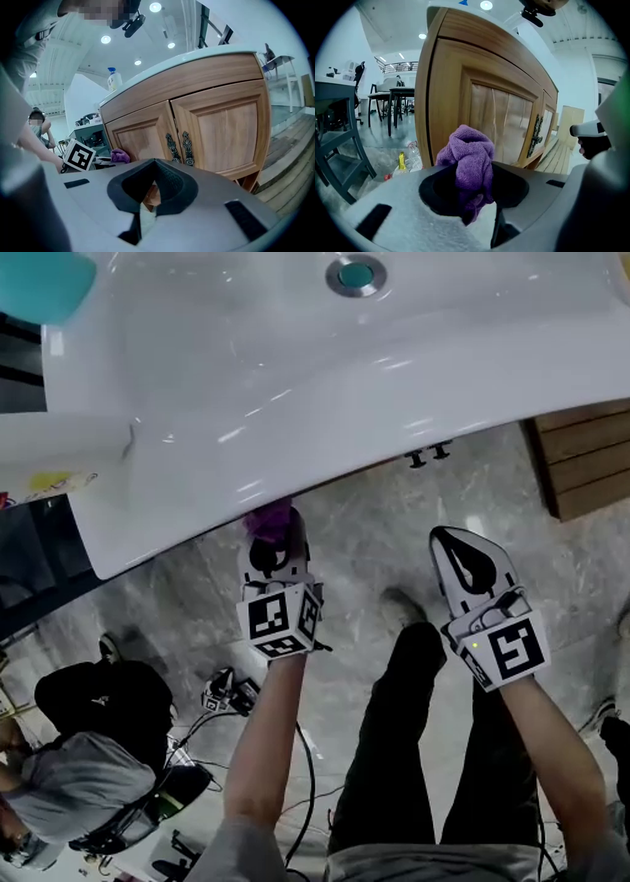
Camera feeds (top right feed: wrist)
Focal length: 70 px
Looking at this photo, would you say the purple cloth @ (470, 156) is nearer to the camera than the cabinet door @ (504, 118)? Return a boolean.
True

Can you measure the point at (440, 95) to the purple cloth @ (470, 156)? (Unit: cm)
7.0 cm

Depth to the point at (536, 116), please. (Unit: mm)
166 mm

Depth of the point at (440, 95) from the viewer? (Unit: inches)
2.9 in

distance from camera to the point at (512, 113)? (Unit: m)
0.136 m

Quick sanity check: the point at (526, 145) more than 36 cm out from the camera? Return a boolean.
False

